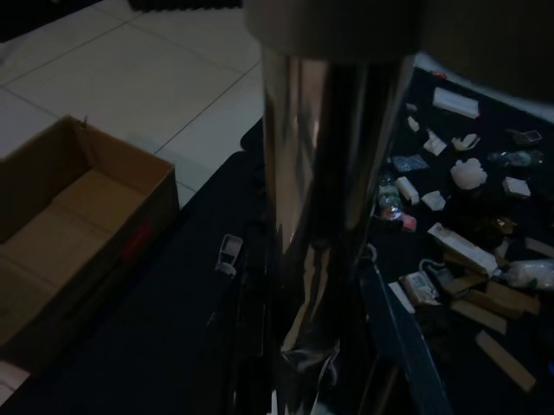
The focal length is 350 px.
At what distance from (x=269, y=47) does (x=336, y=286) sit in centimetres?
4.7

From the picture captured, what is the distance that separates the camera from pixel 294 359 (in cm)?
8.8

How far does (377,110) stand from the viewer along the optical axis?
64 millimetres

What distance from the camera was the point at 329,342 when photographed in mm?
84

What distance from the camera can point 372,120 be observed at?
0.07 metres

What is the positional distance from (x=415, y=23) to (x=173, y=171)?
28.34 inches

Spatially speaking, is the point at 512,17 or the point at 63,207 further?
the point at 63,207

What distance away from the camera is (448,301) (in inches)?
33.48

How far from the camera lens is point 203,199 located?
0.90m

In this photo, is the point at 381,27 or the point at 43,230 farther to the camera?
the point at 43,230

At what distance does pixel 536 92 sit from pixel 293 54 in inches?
1.44

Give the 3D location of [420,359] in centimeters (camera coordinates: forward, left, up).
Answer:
(6.6, -2.6, -2.7)

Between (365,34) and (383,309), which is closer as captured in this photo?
(365,34)

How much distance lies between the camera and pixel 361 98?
0.201 feet

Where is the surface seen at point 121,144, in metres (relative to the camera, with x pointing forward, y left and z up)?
(0.752, 0.340, 0.146)

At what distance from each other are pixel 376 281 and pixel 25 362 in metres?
0.70

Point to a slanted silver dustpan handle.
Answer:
(321, 216)

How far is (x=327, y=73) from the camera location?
0.06m
